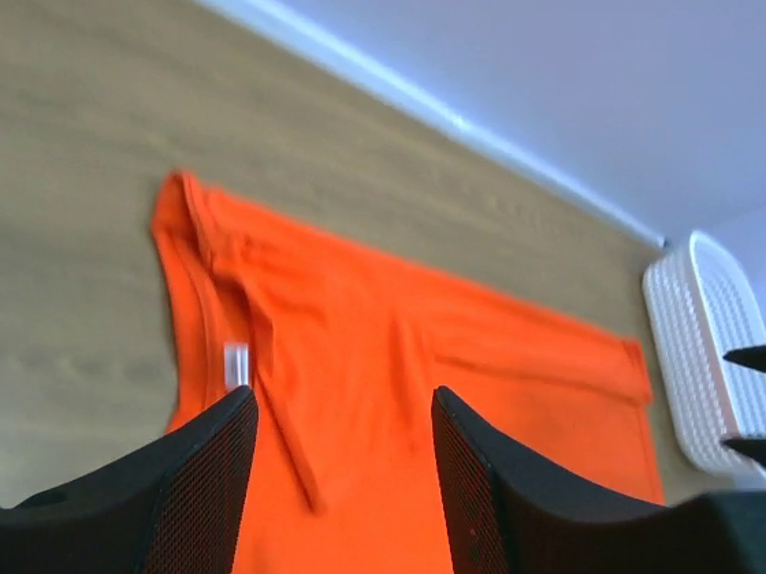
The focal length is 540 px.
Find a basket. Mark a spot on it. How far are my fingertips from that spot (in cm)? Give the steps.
Where the fingertips would meet: at (342, 389), depth: about 14.9 cm
Basket: at (701, 351), depth: about 69.4 cm
Forward = object depth - fingertip depth = 69.4 - 14.9 = 54.5 cm
Right of the fingertips: about 44.7 cm
Down from the fingertips: about 1.0 cm
Distance = sqrt(forward^2 + right^2 + down^2) = sqrt(54.5^2 + 44.7^2 + 1.0^2) = 70.5 cm
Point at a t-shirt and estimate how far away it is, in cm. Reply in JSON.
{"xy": [497, 406], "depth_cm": 49.9}
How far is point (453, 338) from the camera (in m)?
0.482
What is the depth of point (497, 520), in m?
0.079
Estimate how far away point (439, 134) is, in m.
0.589
